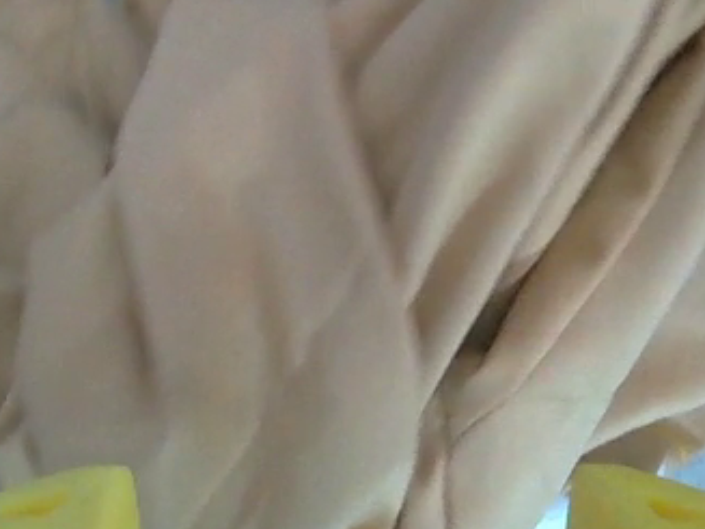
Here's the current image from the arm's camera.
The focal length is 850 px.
Q1. From fingertips to the cloth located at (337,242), what's the distance?
A. 7.1 centimetres
B. 4.1 centimetres
A1. A. 7.1 centimetres

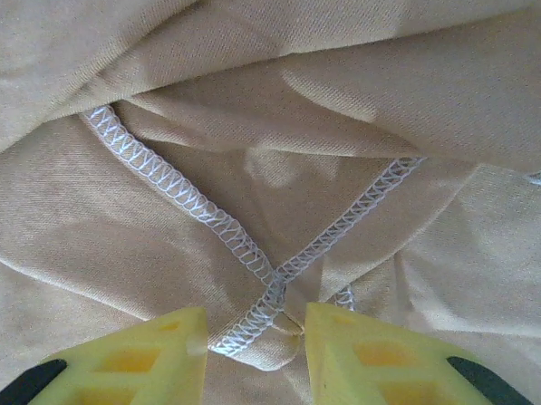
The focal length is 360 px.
Q2. From fingertips to the fabric located at (280,85), what's the distance?
A. 8.8 centimetres
B. 6.0 centimetres
A2. B. 6.0 centimetres

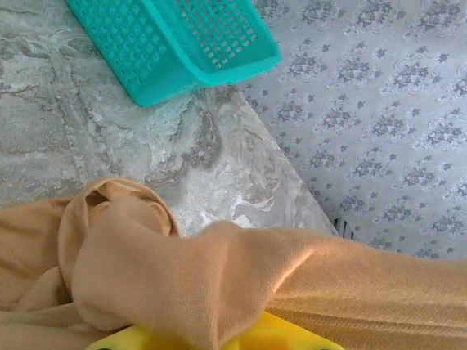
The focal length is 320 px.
Q3. From fingertips to the basket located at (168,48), what's the distance?
A. 26.1 centimetres
B. 8.6 centimetres
C. 15.0 centimetres
D. 4.9 centimetres
A3. A. 26.1 centimetres

